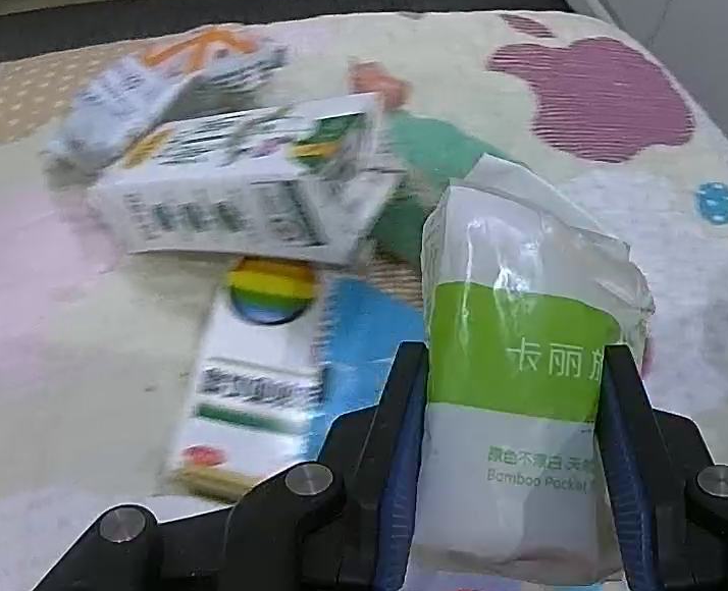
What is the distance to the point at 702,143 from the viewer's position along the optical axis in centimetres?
33.0

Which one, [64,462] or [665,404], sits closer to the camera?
[64,462]

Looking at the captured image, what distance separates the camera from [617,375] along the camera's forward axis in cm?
10.2

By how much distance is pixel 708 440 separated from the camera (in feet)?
0.744

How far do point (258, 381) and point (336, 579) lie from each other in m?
0.133

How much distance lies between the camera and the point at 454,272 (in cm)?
11.3

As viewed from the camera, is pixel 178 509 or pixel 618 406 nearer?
pixel 618 406

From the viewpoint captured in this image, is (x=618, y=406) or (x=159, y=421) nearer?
(x=618, y=406)

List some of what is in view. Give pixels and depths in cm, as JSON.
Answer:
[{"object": "crumpled wrapper", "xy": [153, 90], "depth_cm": 25.5}, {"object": "blue packet", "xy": [370, 334], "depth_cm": 20.9}, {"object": "milk carton", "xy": [244, 189], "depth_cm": 18.9}, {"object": "white box", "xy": [256, 364], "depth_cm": 20.8}]

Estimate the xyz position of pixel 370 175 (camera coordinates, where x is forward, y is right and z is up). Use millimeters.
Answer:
(200, 2, 38)

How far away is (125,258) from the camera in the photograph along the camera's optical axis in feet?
0.856

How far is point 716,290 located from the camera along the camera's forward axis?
0.882 feet

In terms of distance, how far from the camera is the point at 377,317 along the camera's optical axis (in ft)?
0.699

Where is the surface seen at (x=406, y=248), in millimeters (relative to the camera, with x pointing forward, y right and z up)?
(239, 16, 18)

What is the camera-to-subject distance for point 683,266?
0.906ft

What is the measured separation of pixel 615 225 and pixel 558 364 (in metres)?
0.208

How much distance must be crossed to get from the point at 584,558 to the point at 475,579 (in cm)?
9.1

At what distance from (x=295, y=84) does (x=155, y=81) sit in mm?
92
